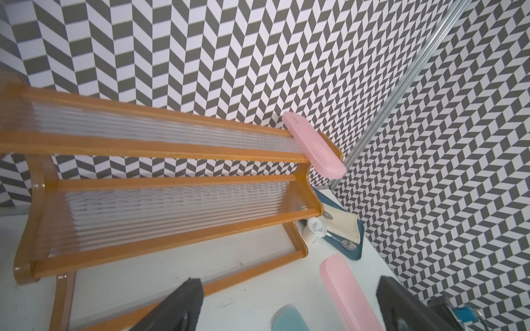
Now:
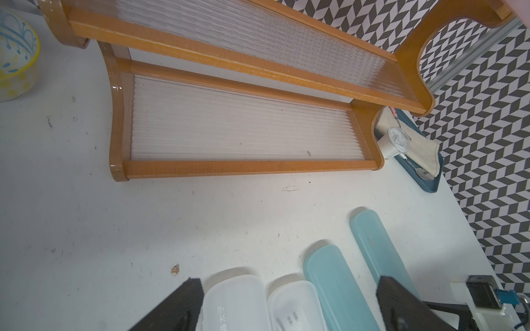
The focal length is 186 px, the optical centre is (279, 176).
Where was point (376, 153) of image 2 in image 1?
[301, 243]
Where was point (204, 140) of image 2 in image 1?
[143, 284]
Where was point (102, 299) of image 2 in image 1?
out of view
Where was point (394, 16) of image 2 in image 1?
hidden
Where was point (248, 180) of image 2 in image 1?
hidden
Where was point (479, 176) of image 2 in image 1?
[392, 234]
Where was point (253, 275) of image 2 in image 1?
out of view
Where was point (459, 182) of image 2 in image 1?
[382, 240]
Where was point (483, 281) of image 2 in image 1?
moved
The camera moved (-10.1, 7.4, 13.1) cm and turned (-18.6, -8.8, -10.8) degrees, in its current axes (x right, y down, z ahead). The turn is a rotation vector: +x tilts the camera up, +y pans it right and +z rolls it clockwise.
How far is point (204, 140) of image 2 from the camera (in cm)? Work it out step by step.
In image 1: (143, 284)
Lens distortion: small, but non-square pixels can throw off triangulation
Depth by eye: about 30.1 cm
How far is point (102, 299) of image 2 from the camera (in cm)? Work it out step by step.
In image 1: out of view, so can't triangulate
Depth by eye: about 19.3 cm
